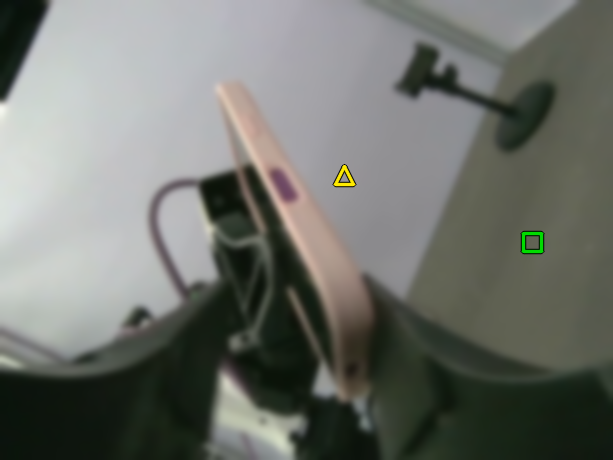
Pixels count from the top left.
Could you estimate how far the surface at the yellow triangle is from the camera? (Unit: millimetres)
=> ~797 mm
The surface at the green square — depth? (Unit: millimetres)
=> ~439 mm
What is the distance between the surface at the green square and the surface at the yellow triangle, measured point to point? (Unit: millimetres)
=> ~425 mm
